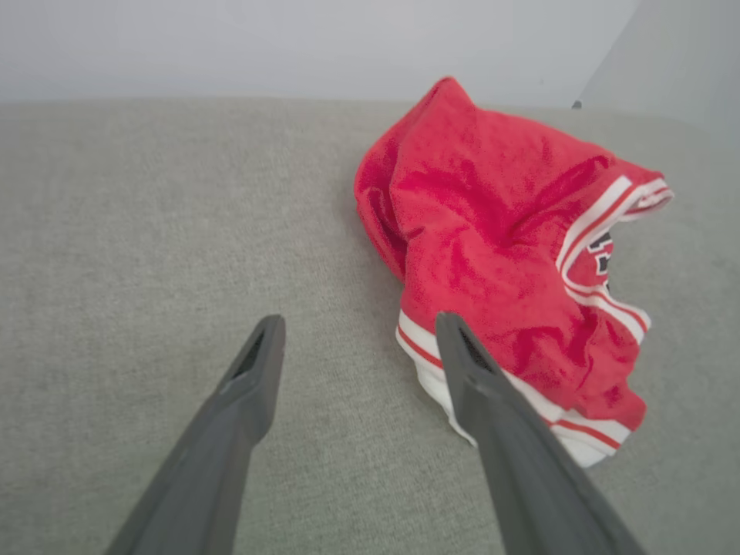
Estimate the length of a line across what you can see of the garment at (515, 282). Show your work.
Actual size ≈ 16.9 cm
Edges: (357, 210), (641, 340)
Size in pixels = √((641 - 357)² + (340 - 210)²) = 312 px
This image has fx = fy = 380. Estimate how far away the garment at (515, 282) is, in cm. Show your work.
Depth = focal length · actual size / size in pixels = 380 · 16.9 / 312 = 20.6 cm
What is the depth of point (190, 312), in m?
0.21
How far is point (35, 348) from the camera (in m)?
0.18
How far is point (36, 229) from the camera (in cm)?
22.3
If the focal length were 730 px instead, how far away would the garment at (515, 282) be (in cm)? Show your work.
Depth = focal length · actual size / size in pixels = 730 · 16.9 / 312 = 39.5 cm
